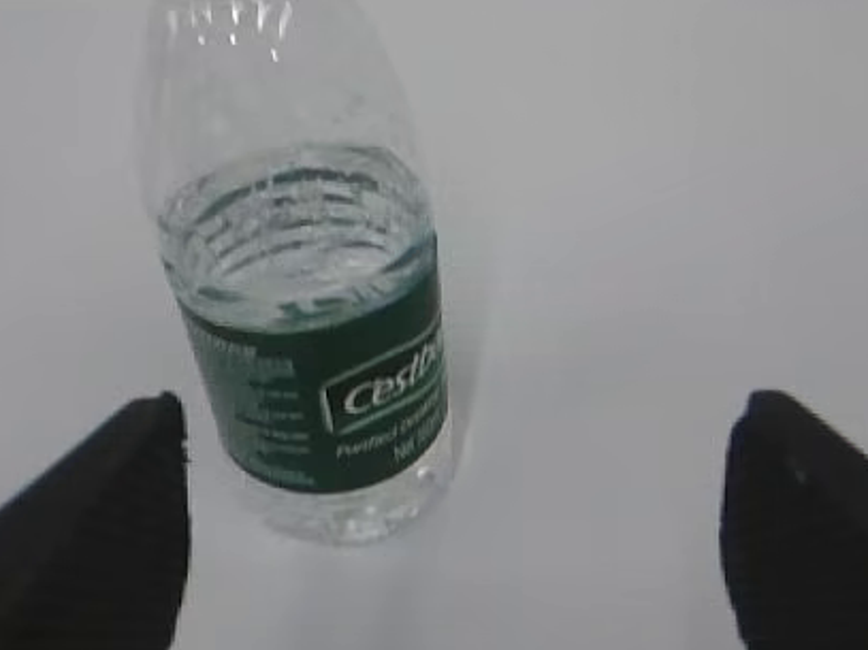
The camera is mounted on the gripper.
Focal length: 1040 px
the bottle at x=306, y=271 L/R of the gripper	Left.
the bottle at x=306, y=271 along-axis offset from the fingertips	3.5 inches.
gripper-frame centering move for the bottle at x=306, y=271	Left: 1.1 inches / down: 1.0 inches.
